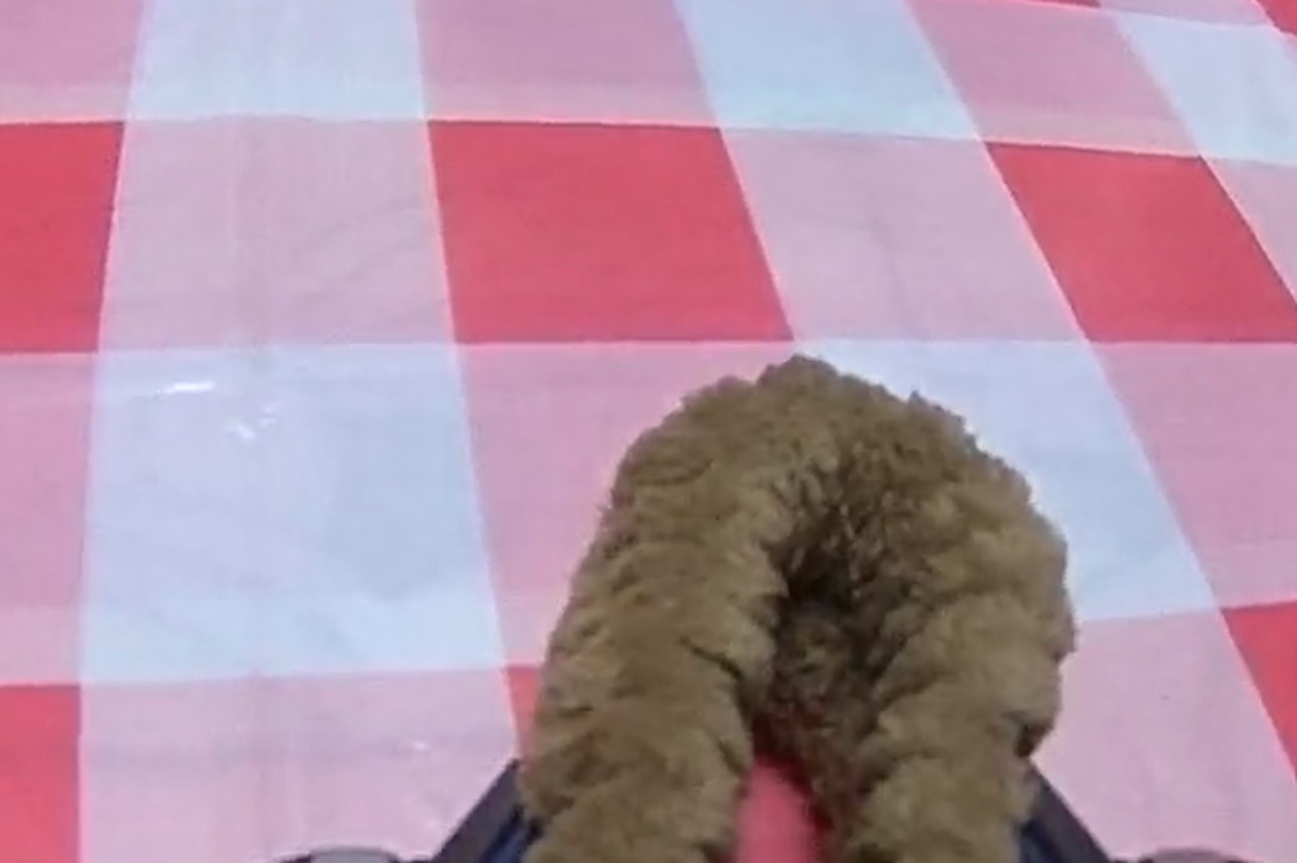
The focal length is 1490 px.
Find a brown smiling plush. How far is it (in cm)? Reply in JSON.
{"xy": [858, 614], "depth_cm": 13.9}
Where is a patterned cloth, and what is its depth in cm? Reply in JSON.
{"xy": [175, 167], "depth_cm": 21.9}
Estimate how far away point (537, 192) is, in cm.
23.5
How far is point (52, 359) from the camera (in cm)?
18.8
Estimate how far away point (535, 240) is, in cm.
22.7
